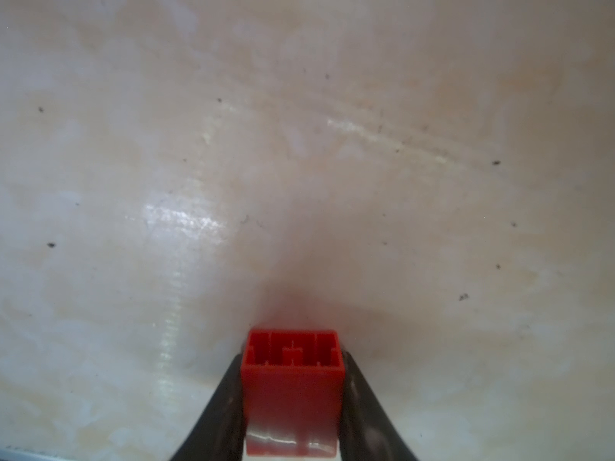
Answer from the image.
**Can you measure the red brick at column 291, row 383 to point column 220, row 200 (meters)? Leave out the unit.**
0.06

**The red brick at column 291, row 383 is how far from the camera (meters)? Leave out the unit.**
0.08

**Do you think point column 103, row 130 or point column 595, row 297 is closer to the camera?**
point column 103, row 130

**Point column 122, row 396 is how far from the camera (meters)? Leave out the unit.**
0.10

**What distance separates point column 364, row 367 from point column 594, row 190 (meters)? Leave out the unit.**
0.09

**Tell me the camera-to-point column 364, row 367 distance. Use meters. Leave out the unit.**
0.10

